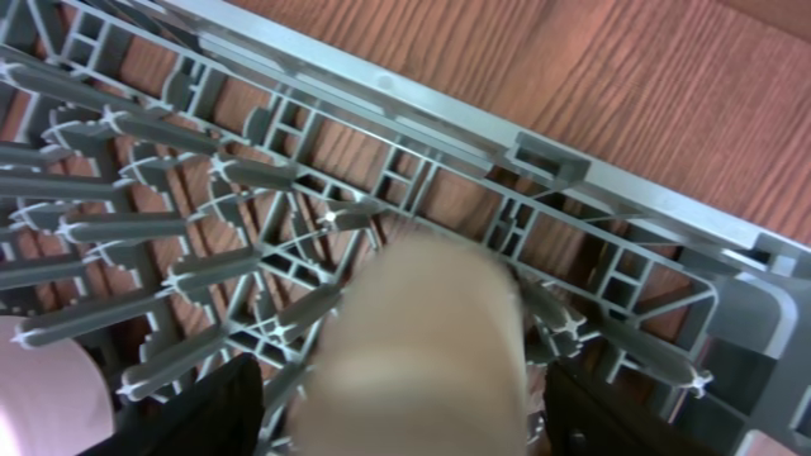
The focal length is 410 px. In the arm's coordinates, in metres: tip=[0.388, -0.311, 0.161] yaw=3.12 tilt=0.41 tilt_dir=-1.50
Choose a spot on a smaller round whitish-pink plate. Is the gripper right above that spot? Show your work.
Smaller round whitish-pink plate: at (55, 397)
Going straight down, the gripper lands at: (413, 278)
Offset right in the picture ≈ -0.179 m
Offset up in the picture ≈ -0.054 m
Picture right, in the arm's axes = (cos(yaw), sin(yaw)) = (cos(3.12), sin(3.12)) = (-1.000, 0.022)
Picture up, in the arm's axes = (-sin(yaw), cos(yaw)) = (-0.022, -1.000)
Move = offset right × picture right + offset up × picture up = -0.179 × (-1.000, 0.022) + (-0.054) × (-0.022, -1.000) = (0.180, 0.050) m
New position = tip + move = (0.388, -0.311) + (0.180, 0.050) = (0.568, -0.261) m
Distance to move = √(0.180² + 0.050²) = 0.187 m
Lined up (within 0.02 m)? 0.187 ≥ 0.02, so no
